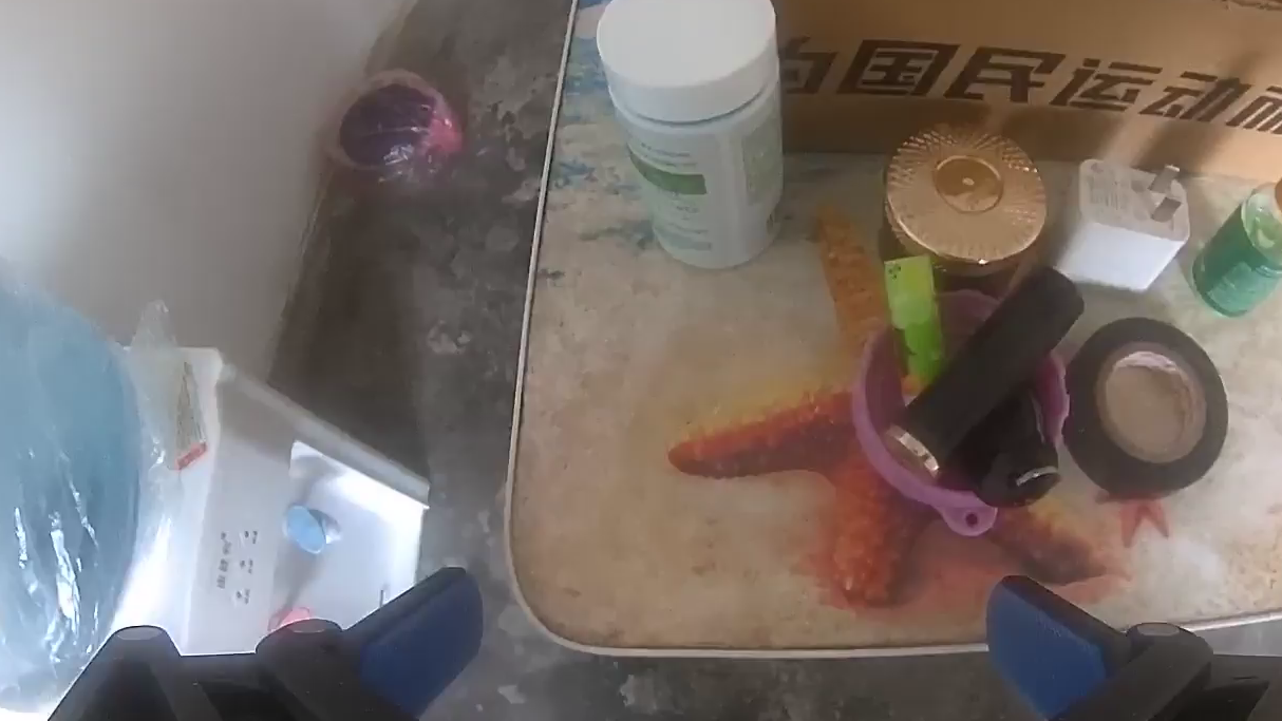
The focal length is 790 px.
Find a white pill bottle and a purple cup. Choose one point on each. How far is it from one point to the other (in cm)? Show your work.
White pill bottle: pixel (687, 44), depth ≈ 19.3 cm
Purple cup: pixel (875, 406), depth ≈ 24.1 cm
Offset across the image ≈ 11.0 cm
Depth offset = 24.1 − 19.3 = 4.8 cm
Distance = √(offset across the image² + depth offset²) = √(11.0² + 4.8²) = 12.0 cm
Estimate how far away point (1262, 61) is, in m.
0.211
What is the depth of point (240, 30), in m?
0.651
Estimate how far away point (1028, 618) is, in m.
0.116
